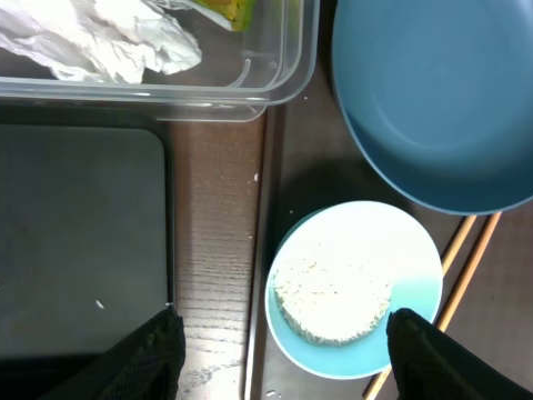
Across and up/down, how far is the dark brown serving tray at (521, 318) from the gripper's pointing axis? Right: 21.2 cm; down: 16.2 cm.
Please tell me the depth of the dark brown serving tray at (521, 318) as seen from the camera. 31.8 cm.
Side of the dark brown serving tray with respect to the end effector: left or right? Right.
